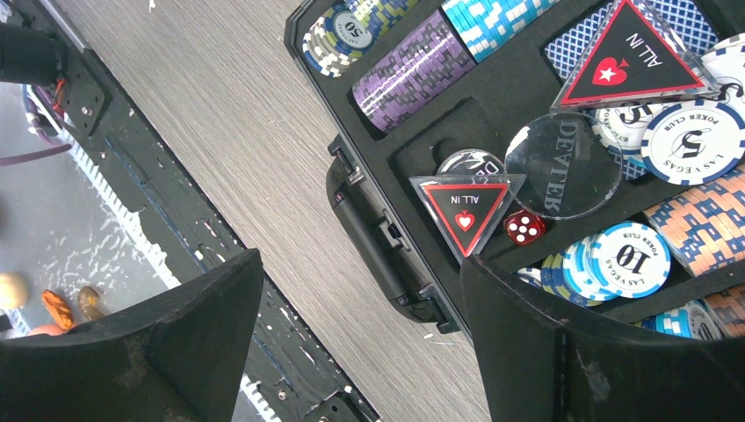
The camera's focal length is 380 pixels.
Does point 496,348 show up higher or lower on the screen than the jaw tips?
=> Lower.
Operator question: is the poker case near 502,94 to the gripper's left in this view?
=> No.
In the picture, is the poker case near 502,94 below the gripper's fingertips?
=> No.
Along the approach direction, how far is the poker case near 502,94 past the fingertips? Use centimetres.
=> 10.8
